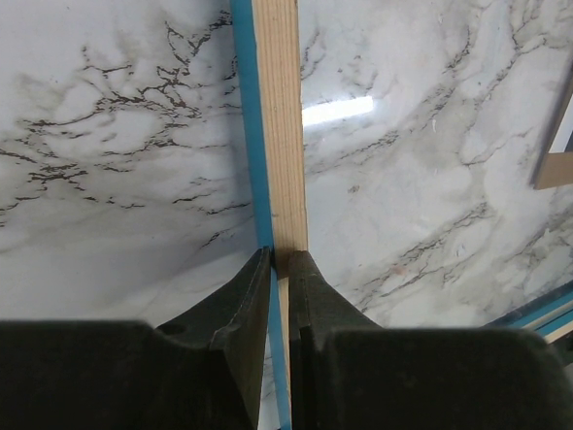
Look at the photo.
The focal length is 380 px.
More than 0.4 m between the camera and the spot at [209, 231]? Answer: no
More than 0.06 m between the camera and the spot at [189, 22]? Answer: yes
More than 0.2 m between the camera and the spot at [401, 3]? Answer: no
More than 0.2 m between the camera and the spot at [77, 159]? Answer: no
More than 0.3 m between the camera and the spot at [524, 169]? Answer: no
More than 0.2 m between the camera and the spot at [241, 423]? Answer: no
